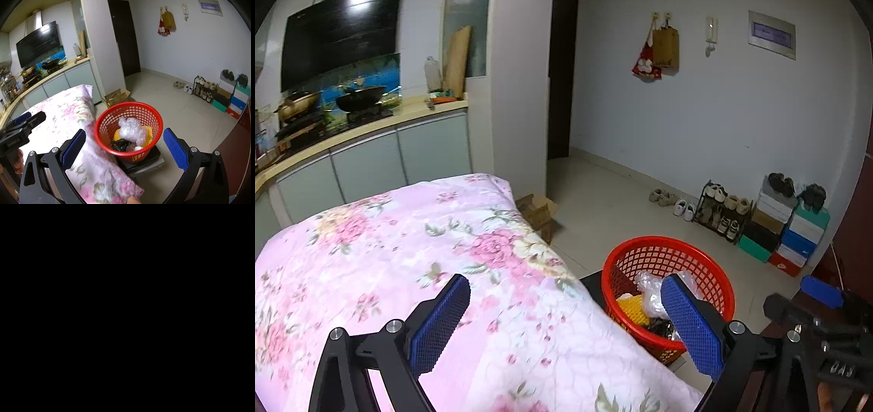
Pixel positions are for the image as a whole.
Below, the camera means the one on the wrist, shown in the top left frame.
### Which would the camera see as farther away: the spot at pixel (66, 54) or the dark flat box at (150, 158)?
the spot at pixel (66, 54)

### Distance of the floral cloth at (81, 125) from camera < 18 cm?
no

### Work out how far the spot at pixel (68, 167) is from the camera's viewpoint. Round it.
about 6 cm

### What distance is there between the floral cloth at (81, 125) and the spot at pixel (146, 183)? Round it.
about 72 cm

